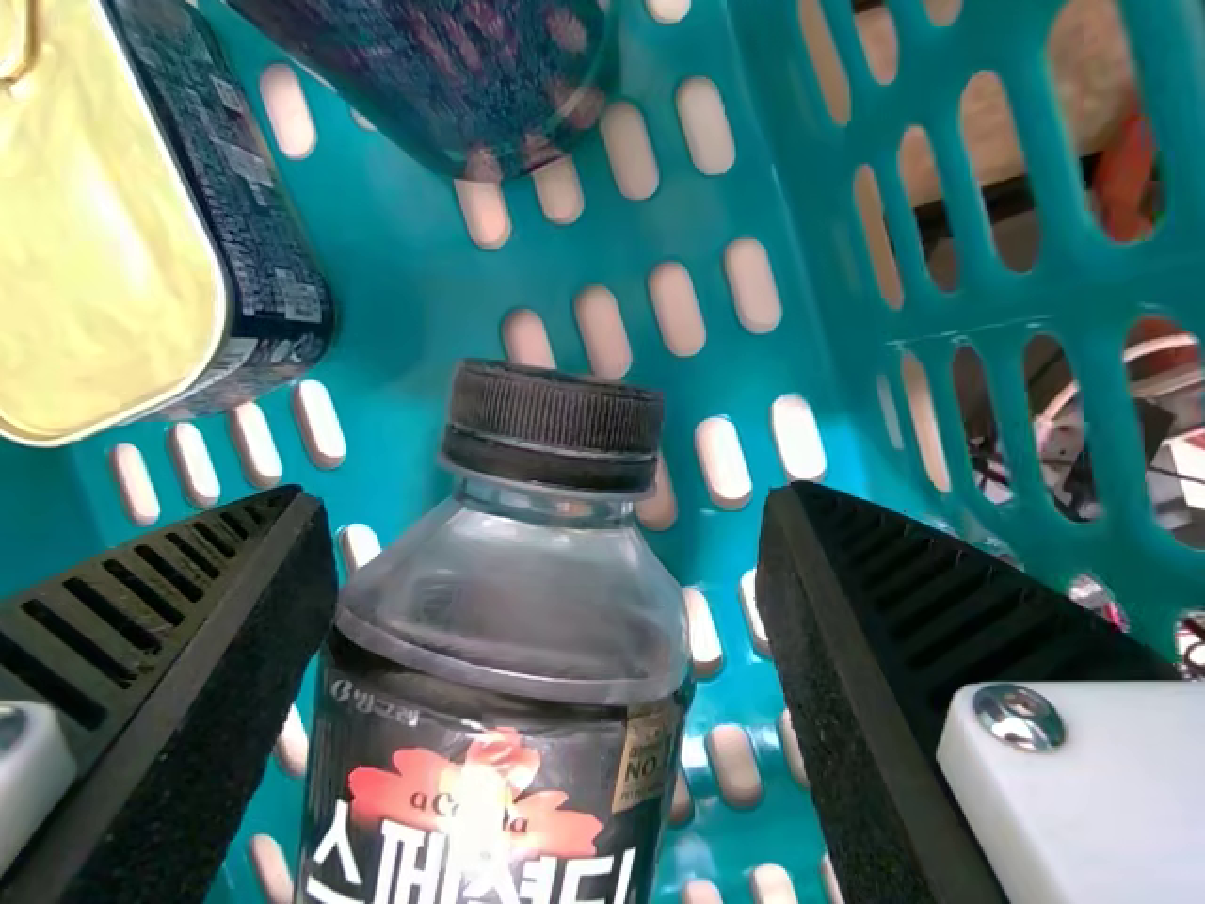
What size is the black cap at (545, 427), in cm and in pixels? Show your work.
True span ≈ 3.8 cm
Opposite edges: (449, 411), (657, 446)
Span in pixels = √((657 - 449)² + (446 - 411)²) = 211 px
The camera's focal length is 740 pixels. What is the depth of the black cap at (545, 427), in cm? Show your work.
Depth = focal length · true span / span in pixels = 740 · 3.8 / 211 = 13.3 cm
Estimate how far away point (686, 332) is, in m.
0.170
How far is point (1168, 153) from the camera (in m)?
0.069
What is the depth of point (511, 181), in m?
0.170
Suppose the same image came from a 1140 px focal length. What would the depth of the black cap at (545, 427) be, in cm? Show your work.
Depth = focal length · true span / span in pixels = 1140 · 3.8 / 211 = 20.5 cm
